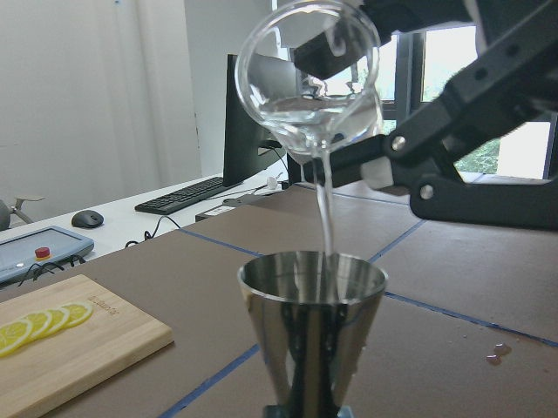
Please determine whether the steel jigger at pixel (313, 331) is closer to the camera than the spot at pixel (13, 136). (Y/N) Y.
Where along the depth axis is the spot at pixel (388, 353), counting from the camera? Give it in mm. Somewhere near 437mm.
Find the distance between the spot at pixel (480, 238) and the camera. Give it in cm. About 73.1cm from the camera.
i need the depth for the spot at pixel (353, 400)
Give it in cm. Estimated at 37.6cm.
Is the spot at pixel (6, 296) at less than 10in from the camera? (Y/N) N.
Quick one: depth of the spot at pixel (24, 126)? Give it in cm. 230.0cm or so.
